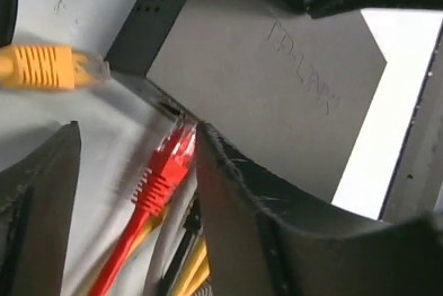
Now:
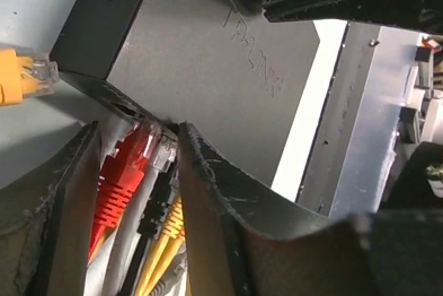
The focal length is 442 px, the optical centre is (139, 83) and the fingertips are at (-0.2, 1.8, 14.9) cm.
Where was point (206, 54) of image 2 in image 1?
[248, 63]
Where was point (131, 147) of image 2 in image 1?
[175, 143]
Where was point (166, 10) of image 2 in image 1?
[205, 20]
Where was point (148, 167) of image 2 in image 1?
[191, 164]
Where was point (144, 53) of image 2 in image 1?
[183, 55]
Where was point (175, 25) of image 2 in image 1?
[214, 34]
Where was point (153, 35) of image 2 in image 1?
[192, 40]
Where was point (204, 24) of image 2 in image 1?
[245, 34]
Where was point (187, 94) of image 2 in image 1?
[227, 98]
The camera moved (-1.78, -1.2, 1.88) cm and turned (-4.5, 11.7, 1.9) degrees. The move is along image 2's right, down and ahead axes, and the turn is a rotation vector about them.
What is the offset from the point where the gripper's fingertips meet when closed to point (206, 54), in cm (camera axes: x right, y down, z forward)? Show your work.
In image 1: (248, 63)
Lens distortion: small
With the camera's turn undone = (248, 63) rotated by (4.5, -11.7, -1.9) degrees = (155, 27)
Disparity in x = 155 − 206 = -51 px
Pixels from centre = 155 − 139 = 16 px
Depth = (focal length × move right − pixels from centre × move ahead) ÷ disparity = (442 × (-1.78) − 16 × 1.88) ÷ (-51) = (-786.76 − 30.08) ÷ (-51) = -816.84 ÷ (-51) = 16.0 cm
Right of the camera = (x − centre x) × depth ÷ focal length = (206 − 139) × 16.0 ÷ 442 = 2.4 cm
Down from the camera = (y − centre y) × depth ÷ focal length = (54 − 83) × 16.0 ÷ 442 = -1.0 cm
From the fingertips = (right, down, depth) − fingertips = (2.4, -1.0, 16.0) − (-0.2, 1.8, 14.9) = (2.6, -2.8, 1.1) cm
Between the fingers? no
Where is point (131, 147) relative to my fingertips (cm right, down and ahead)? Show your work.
In image 1: (175, 143)
Lens distortion: small
With the camera's turn undone = (175, 143) rotated by (4.5, -11.7, -1.9) degrees = (86, 108)
Disparity in x = 86 − 131 = -45 px
Pixels from centre = 86 − 139 = -53 px
Depth = (focal length × move right − pixels from centre × move ahead) ÷ disparity = (442 × (-1.78) − (-53) × 1.88) ÷ (-45) = (-786.76 − (-99.64)) ÷ (-45) = -687.12 ÷ (-45) = 15.3 cm
Right of the camera = (x − centre x) × depth ÷ focal length = (131 − 139) × 15.3 ÷ 442 = -0.3 cm
Down from the camera = (y − centre y) × depth ÷ focal length = (147 − 83) × 15.3 ÷ 442 = 2.2 cm
From the fingertips = (right, down, depth) − fingertips = (-0.3, 2.2, 15.3) − (-0.2, 1.8, 14.9) = (-0.1, 0.4, 0.4) cm
Between the fingers? yes
